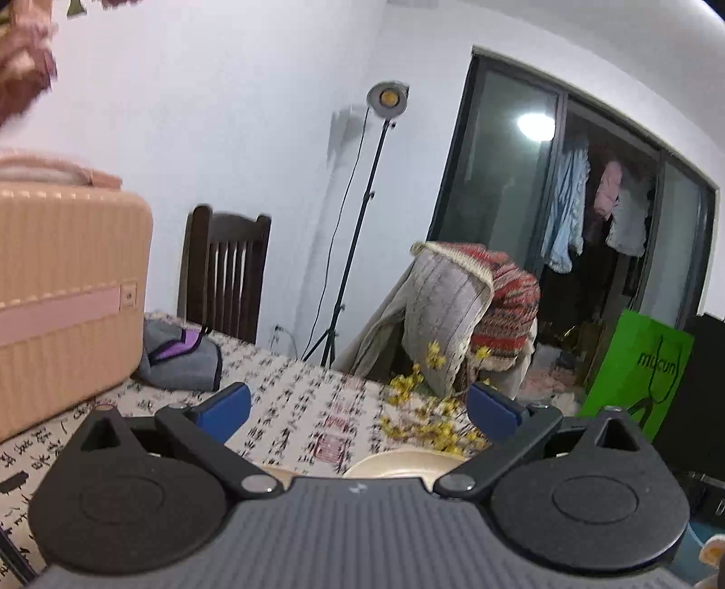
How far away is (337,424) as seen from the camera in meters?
0.441

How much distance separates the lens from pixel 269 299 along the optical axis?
1400 millimetres

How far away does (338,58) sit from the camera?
1.198 meters

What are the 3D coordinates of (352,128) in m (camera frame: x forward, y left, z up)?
(1.619, 0.038, 0.908)

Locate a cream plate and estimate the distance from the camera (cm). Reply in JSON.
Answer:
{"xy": [403, 462], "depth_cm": 30.7}

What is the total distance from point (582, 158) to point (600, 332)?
7.000ft

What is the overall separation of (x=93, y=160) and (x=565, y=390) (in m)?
3.993

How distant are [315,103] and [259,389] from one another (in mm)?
1156

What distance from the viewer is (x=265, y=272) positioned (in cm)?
127.2

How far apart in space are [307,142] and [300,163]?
0.330 ft

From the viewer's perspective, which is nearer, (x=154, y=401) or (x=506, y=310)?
(x=154, y=401)

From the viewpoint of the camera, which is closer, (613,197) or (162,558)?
(162,558)

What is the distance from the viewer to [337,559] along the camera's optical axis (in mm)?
40

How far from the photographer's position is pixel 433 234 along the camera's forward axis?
188.0 centimetres

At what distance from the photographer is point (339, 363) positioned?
1.299 metres

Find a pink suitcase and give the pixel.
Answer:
(64,295)

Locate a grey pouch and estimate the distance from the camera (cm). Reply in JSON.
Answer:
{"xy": [181, 358], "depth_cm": 44.4}

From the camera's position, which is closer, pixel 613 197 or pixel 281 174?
pixel 281 174

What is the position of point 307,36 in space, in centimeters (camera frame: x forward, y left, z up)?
(86.1, 17.3, 88.4)

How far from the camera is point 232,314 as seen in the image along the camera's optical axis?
96.1cm
